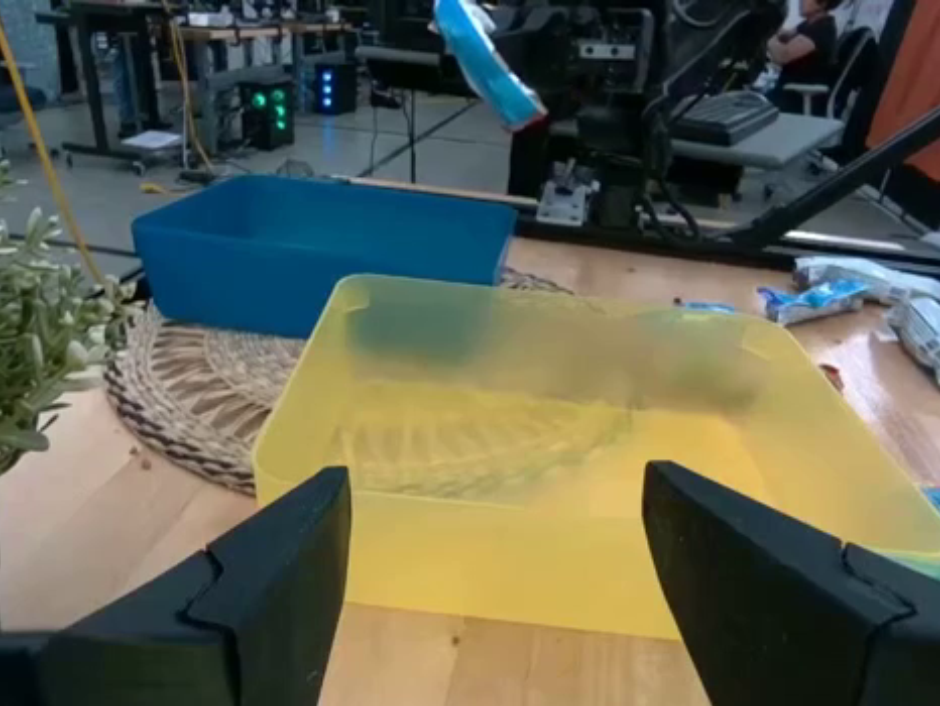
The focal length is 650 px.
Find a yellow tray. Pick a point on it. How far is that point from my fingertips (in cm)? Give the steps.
Where the fingertips would meet: pixel (493, 483), depth ≈ 11.0 cm
Yellow tray: pixel (497, 400), depth ≈ 41.2 cm
Forward = object depth − fingertip depth = 41.2 − 11.0 = 30.2 cm
Right of the fingertips ≈ 3.0 cm
Down from the fingertips ≈ 0.1 cm
Straight-line distance = √(forward² + right² + down²) = √(30.2² + 3.0² + 0.1²) = 30.3 cm
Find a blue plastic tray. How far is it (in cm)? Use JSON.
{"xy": [251, 249], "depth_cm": 42.9}
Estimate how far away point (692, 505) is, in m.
0.088
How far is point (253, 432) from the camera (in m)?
0.367
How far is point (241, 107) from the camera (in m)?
4.670
